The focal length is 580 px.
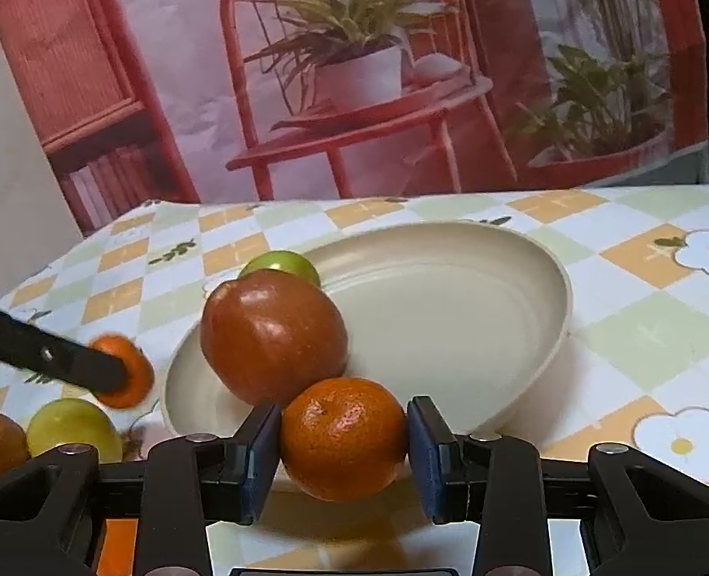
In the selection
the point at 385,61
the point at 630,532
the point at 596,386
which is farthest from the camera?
the point at 385,61

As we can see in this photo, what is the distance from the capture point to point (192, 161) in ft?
2.89

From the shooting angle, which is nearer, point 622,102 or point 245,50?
point 245,50

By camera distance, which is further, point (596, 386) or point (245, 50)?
point (245, 50)

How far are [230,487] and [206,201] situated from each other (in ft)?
2.84

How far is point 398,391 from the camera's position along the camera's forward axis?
0.821ft

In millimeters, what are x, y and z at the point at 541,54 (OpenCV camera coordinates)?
(329, -406, 921)

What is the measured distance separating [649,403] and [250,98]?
793 millimetres

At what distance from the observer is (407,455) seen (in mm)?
137

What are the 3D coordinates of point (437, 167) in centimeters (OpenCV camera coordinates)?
(14.2, -20.6, 97.1)

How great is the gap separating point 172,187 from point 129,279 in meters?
0.45

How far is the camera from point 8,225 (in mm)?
1137

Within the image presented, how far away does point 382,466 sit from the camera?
13.2 centimetres

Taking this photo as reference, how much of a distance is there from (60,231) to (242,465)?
4.103ft

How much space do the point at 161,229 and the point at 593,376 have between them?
47.5 centimetres

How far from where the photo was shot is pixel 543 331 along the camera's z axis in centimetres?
24.3

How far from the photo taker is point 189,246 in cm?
51.0

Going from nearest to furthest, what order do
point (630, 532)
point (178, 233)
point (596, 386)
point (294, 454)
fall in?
1. point (630, 532)
2. point (294, 454)
3. point (596, 386)
4. point (178, 233)

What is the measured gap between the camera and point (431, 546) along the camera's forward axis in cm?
17.9

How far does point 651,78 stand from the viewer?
0.97 meters

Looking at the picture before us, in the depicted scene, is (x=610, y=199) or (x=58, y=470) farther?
(x=610, y=199)

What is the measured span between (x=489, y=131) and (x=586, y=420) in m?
0.84

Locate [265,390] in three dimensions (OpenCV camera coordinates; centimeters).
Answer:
(-3.6, 4.2, 23.6)
